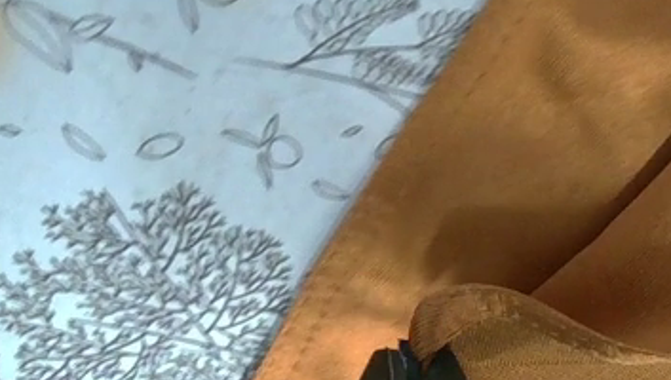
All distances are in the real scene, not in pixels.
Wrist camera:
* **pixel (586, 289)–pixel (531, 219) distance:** 0.017 m
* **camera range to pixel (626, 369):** 0.148 m
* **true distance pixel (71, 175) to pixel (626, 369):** 0.105 m
